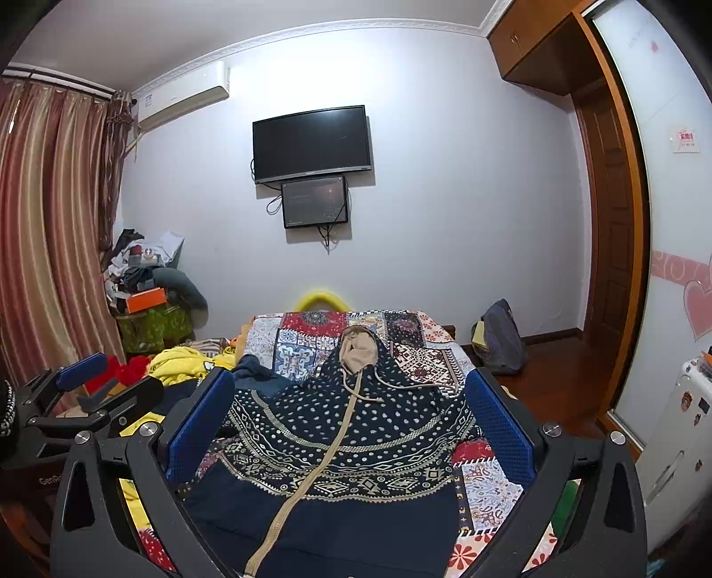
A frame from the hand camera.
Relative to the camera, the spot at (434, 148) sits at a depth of 1.44 metres.
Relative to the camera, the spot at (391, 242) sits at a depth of 1.60 metres.
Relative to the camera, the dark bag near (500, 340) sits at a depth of 1.48 metres.
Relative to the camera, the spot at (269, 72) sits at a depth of 1.34 metres.
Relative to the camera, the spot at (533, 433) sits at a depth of 0.07 metres.
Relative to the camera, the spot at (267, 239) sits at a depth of 1.63 metres.
